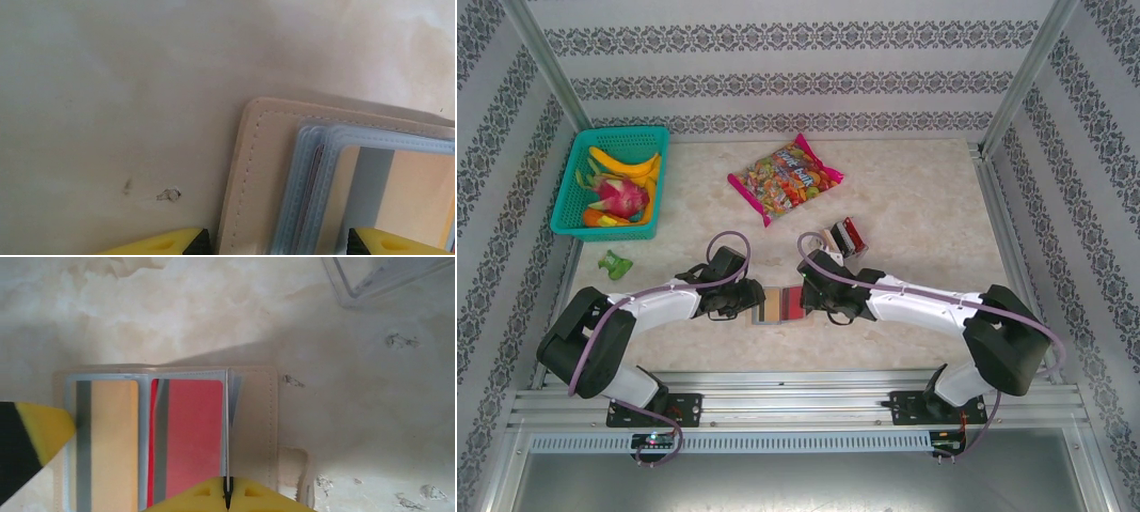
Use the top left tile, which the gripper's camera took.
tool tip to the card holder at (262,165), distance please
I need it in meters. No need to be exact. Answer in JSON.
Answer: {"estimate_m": 0.02}
